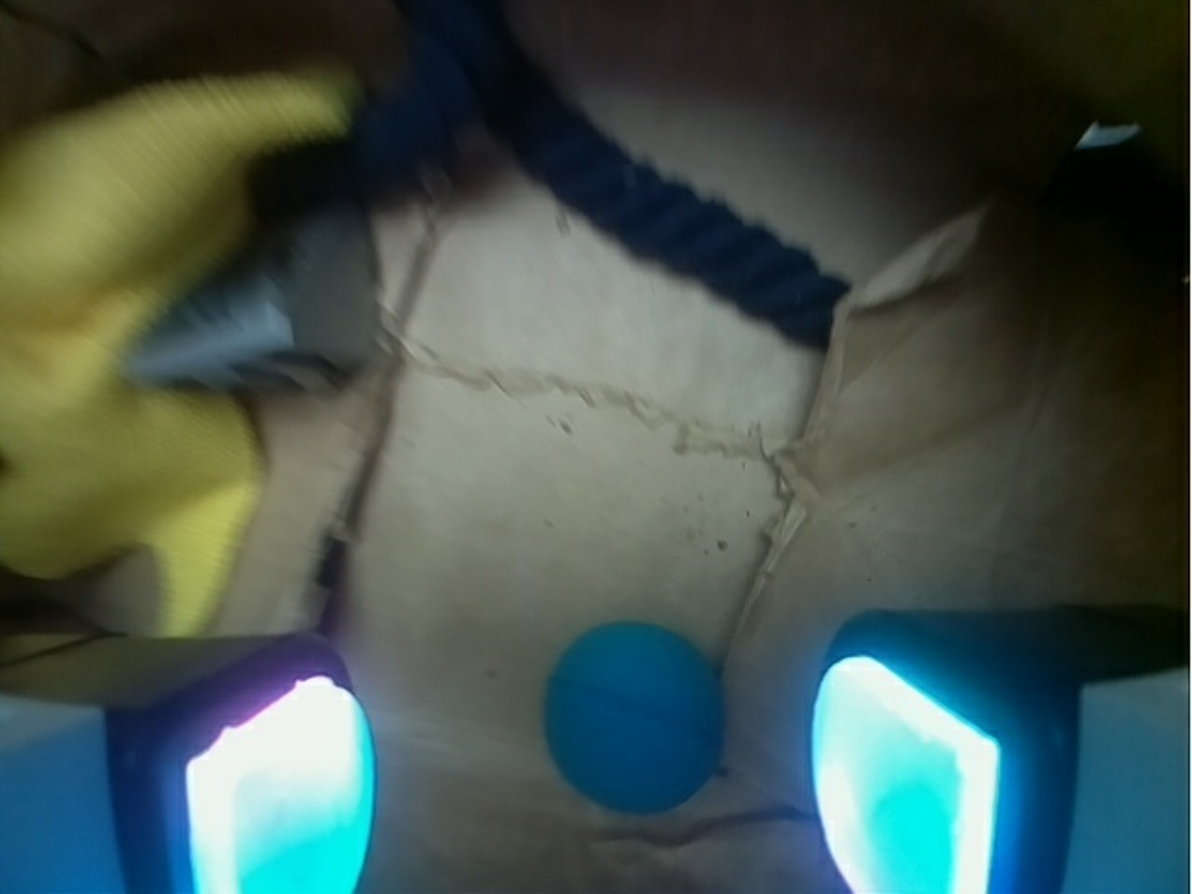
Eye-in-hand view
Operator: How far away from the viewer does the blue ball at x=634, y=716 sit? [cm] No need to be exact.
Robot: 12 cm
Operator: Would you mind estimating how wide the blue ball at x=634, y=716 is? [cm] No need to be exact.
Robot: 4 cm
